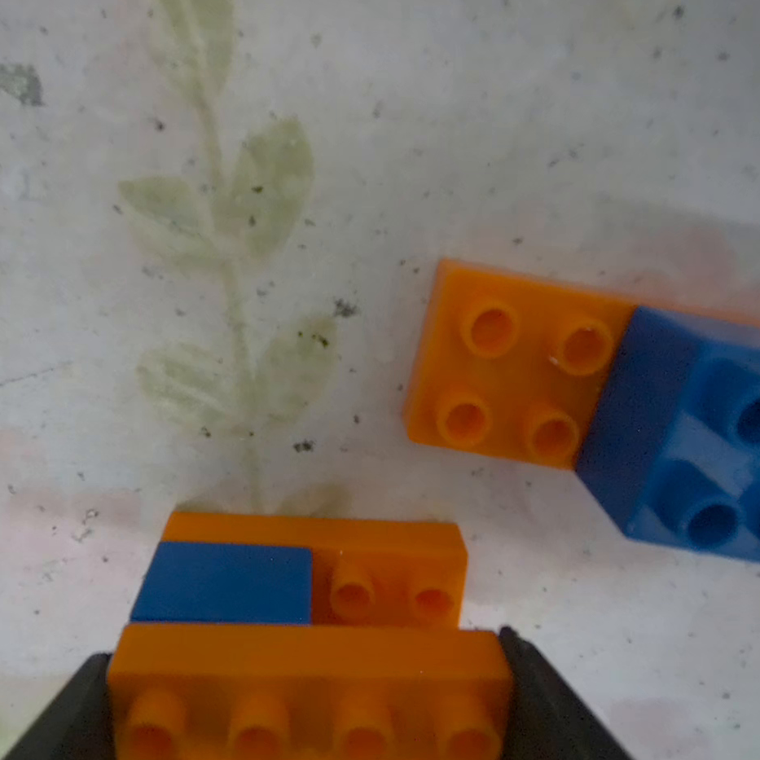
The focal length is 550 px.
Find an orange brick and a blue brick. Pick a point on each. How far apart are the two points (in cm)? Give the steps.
Orange brick: at (344, 727), depth ≈ 8.2 cm
Blue brick: at (741, 432), depth ≈ 7.7 cm
Offset in the image plane ≈ 6.9 cm
Depth offset = 8.2 - 7.7 = 0.5 cm
Total distance = sqrt(offset in the image plane^2 + depth offset^2) = sqrt(6.9^2 + 0.5^2) = 6.9 cm
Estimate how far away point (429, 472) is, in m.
0.116
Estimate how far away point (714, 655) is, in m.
0.130
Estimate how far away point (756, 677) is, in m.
0.132
